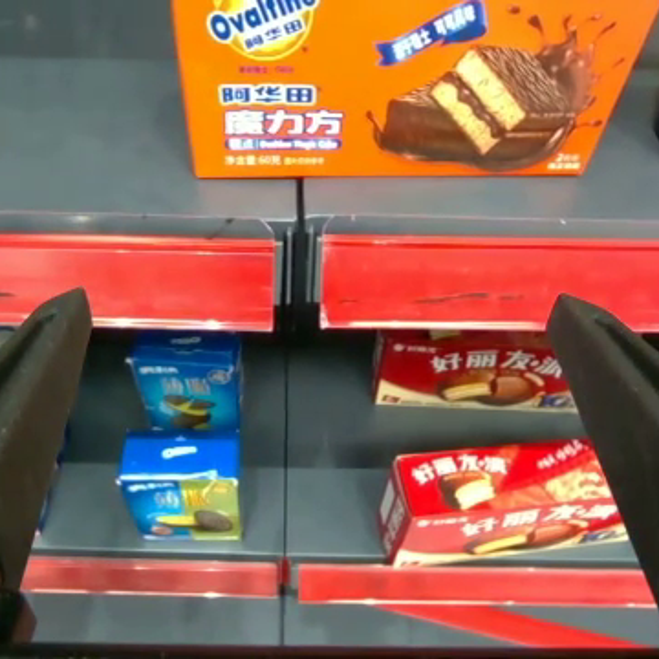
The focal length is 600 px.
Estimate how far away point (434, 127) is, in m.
0.25
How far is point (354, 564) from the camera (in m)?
0.53
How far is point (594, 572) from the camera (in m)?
0.52
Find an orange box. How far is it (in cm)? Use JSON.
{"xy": [420, 83], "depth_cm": 23.2}
